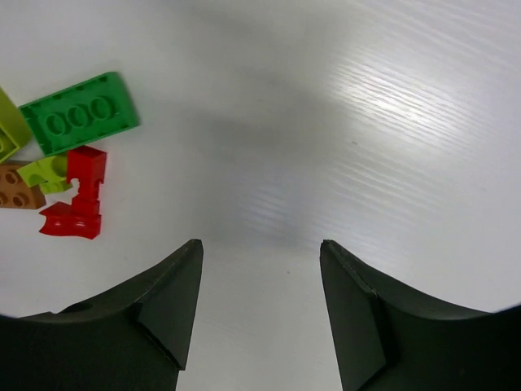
Q: If we only count the gripper's forward direction, how far is the green brick seen at (80, 112) from the fingertips?
A: Roughly 3.1 inches ahead of the tips.
Q: Should the hand be moved left or right to match up with the green brick seen at (80, 112)?
A: The answer is left.
